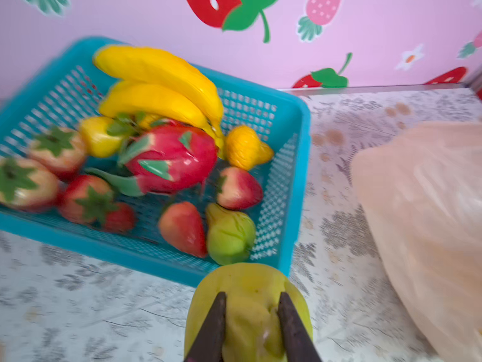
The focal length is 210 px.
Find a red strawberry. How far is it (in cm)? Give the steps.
Pixel: (179, 223)
Endpoints: (163, 237), (202, 226)
Size in the image = √((202 − 163)² + (237 − 226)²) = 41 px
Physical size ≈ 4.7 cm
Depth = focal length × physical size ÷ size in the image = 210 × 4.7 ÷ 41 = 24.1 cm
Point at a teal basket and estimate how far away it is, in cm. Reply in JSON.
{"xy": [60, 97], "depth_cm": 28.5}
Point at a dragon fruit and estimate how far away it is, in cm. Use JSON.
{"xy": [169, 159], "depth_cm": 25.5}
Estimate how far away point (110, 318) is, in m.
0.258
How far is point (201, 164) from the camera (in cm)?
28.1
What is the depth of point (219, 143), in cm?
33.8
